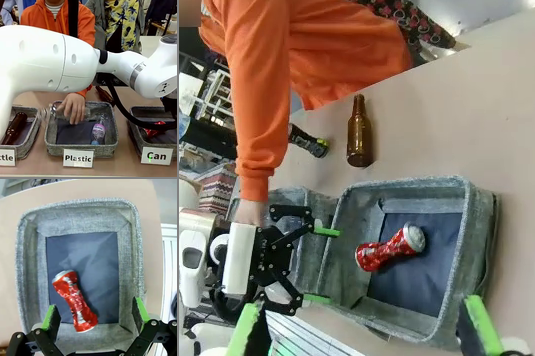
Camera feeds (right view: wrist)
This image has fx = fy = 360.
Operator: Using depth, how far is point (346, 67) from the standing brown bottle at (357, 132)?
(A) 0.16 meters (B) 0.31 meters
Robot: B
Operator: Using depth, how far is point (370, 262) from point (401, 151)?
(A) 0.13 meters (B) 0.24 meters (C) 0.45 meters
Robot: B
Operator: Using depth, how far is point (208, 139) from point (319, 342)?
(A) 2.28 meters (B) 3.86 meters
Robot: B
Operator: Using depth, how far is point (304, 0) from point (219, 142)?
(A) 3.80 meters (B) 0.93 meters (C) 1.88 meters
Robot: A
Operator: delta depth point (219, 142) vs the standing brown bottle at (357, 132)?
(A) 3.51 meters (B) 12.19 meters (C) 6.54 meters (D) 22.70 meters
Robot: A
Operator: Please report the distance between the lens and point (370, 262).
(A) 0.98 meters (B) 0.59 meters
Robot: B
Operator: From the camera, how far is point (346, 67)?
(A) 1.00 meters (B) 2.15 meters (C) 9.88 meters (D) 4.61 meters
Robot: A
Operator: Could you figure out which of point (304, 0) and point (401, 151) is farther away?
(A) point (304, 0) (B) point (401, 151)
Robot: A
